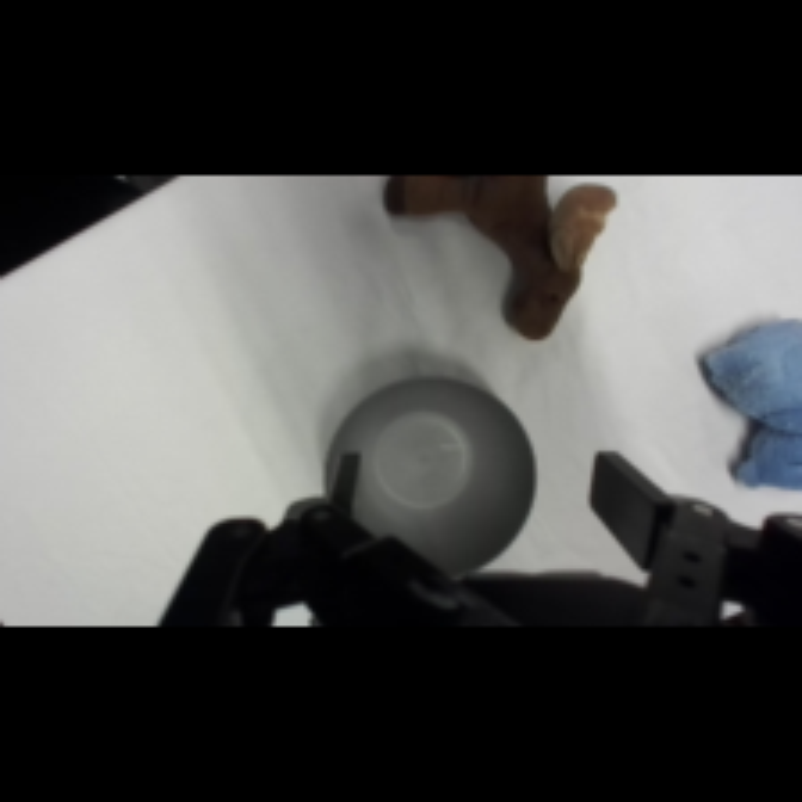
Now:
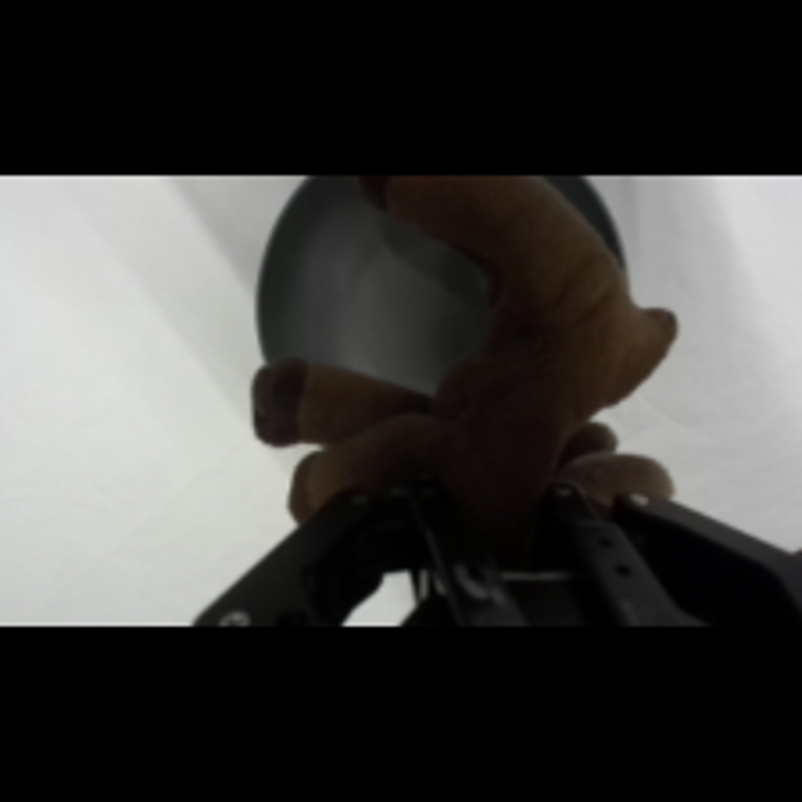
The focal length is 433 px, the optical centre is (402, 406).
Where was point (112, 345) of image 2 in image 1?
[209, 454]
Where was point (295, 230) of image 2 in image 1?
[355, 417]
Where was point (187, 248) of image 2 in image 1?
[276, 403]
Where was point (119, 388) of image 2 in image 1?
[205, 482]
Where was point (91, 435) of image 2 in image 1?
[175, 511]
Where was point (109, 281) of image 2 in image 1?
[219, 414]
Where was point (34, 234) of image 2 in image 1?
[179, 381]
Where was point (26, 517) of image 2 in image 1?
[105, 566]
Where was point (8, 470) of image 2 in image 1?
[104, 529]
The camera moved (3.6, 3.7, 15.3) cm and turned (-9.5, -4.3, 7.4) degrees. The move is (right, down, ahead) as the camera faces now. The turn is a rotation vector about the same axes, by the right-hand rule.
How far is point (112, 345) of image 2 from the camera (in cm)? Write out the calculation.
Match in image 1: (209, 454)
Lens distortion: small
Without the rotation = (209, 454) rotated by (9.5, 4.3, -7.4) degrees = (251, 403)
Parallax in x = 251 - 112 = 139 px
Pixels from centre = 251 - 402 = -151 px
Depth = (focal length · move right - pixels from centre · move ahead) / parallax = (433 · 3.6 - (-151) · 15.3) / 139 = (1558.8 - (-2310.3)) / 139 = 3869.1 / 139 = 27.8 cm
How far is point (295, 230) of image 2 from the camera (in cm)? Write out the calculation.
Match in image 1: (355, 417)
Lens distortion: small
Without the rotation = (355, 417) rotated by (9.5, 4.3, -7.4) degrees = (385, 349)
Parallax in y = 349 - 230 = 119 px
Pixels from centre = 349 - 406 = -57 px
Depth = (focal length · move down - pixels from centre · move ahead) / parallax = (433 · 3.7 - (-57) · 15.3) / 119 = (1602.1 - (-872.1)) / 119 = 2474.2 / 119 = 20.8 cm
